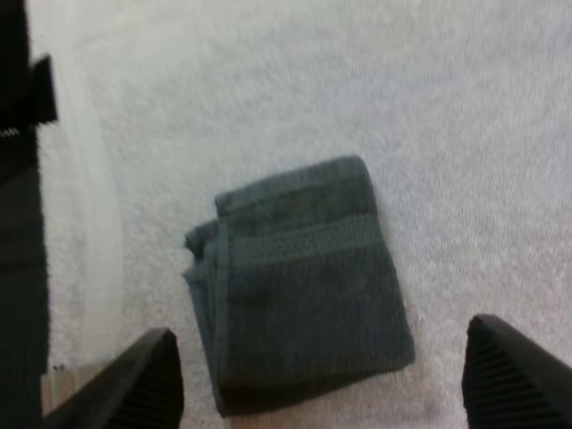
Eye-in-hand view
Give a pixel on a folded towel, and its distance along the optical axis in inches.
305,285, 15.5 in

